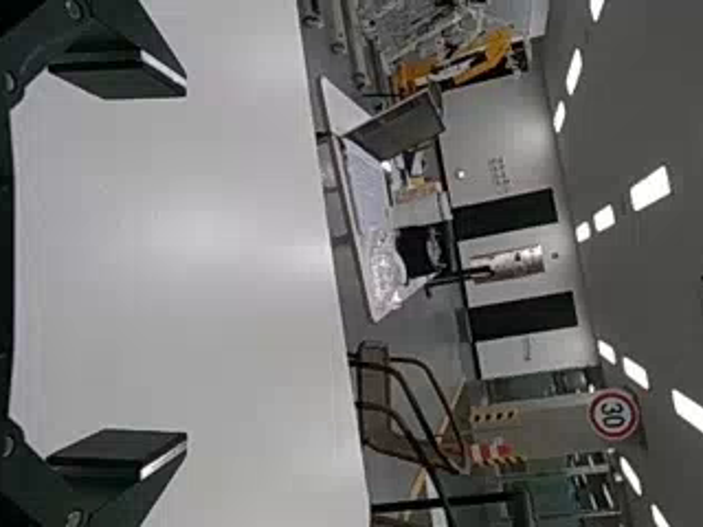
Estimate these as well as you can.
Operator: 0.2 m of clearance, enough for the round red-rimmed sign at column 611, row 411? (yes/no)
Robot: no
